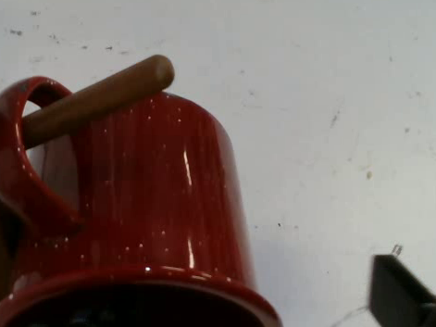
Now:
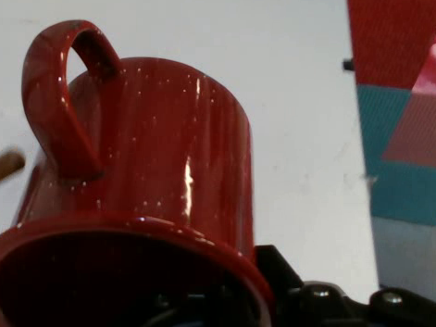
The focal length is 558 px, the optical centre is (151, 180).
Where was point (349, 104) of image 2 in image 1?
out of view
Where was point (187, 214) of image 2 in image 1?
moved
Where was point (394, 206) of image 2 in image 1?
out of view
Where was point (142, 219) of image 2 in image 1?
moved
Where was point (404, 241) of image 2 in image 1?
out of view
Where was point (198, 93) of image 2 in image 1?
moved
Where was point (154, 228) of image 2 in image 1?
moved
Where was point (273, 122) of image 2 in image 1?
[401, 80]
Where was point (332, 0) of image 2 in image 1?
out of view
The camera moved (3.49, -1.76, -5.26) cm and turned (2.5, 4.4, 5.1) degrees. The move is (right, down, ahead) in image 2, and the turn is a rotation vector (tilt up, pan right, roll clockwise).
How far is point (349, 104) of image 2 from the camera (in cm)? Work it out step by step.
Match in image 1: out of view, so can't triangulate
Depth: about 45.4 cm
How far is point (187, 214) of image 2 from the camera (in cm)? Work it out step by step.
Match in image 1: it moved, so can't triangulate
Depth: about 13.9 cm
